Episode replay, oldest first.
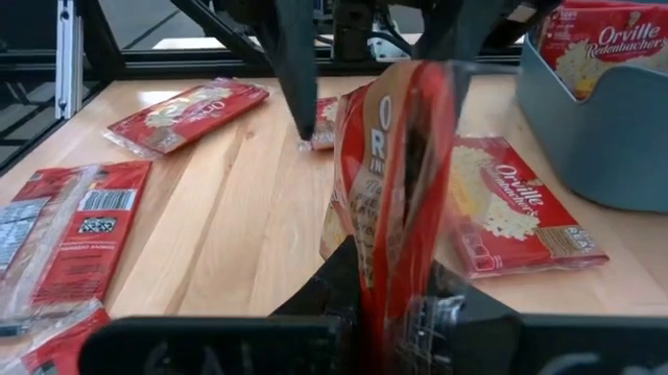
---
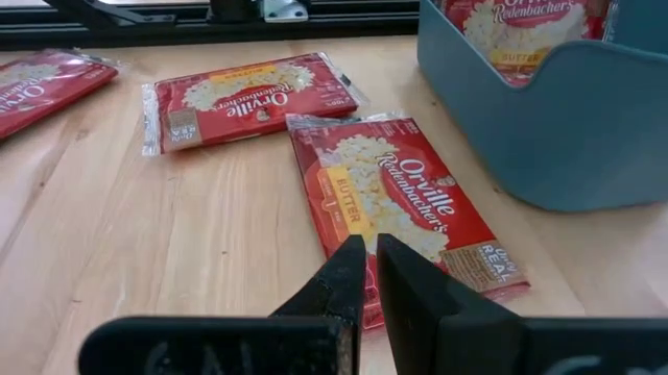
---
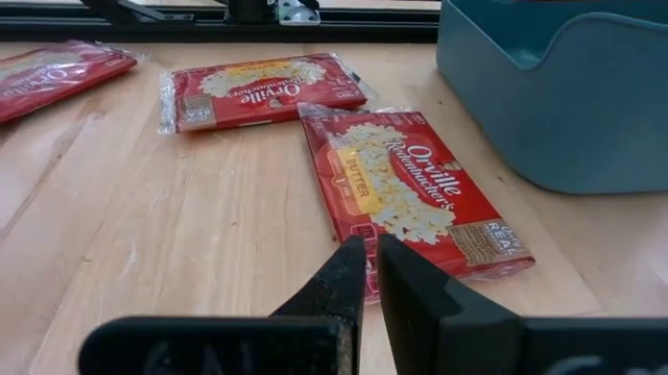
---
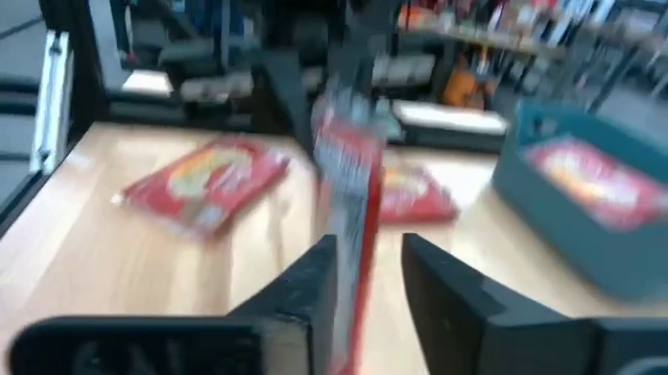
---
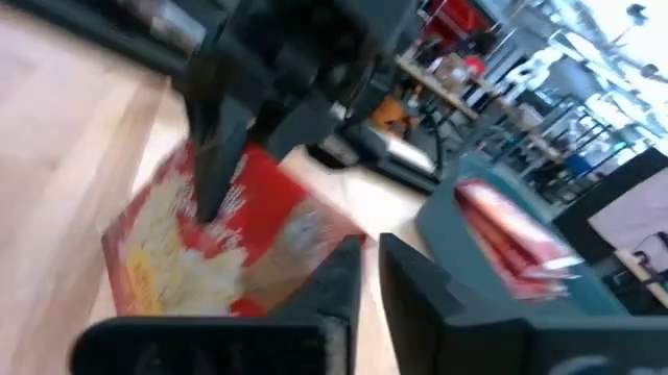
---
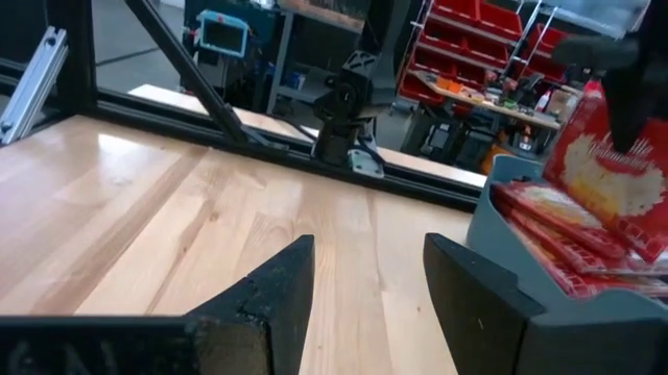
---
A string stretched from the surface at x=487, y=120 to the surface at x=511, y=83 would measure 388 mm.
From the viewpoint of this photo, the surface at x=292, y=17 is 2188 mm away.
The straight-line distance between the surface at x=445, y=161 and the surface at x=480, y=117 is 610 mm.
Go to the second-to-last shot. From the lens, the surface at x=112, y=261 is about 195 mm away.
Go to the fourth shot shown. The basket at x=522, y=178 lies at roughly 443 mm from the camera.
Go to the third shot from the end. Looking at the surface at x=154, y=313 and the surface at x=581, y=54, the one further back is the surface at x=581, y=54.
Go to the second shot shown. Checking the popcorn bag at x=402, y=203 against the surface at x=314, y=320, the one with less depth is the surface at x=314, y=320.
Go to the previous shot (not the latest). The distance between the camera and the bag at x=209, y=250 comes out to 149 mm.
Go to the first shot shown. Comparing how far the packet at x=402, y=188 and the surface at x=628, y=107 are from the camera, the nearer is the packet at x=402, y=188.
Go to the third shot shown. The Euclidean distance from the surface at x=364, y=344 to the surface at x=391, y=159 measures 121 mm.
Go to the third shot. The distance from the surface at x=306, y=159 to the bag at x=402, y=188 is 79 mm.
